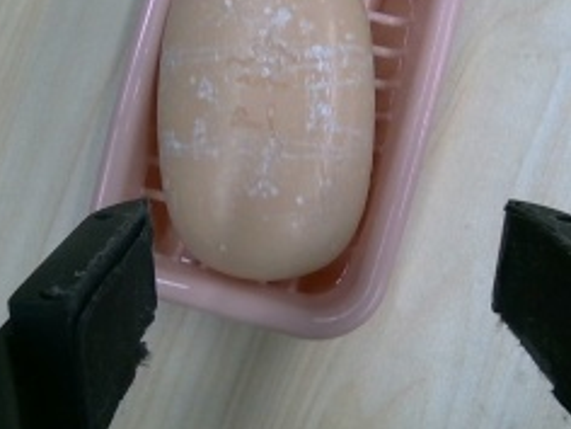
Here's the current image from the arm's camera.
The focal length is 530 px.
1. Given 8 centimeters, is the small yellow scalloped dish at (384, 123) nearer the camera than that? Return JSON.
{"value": null}
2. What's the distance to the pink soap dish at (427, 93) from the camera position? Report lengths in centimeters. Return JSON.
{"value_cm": 14.0}
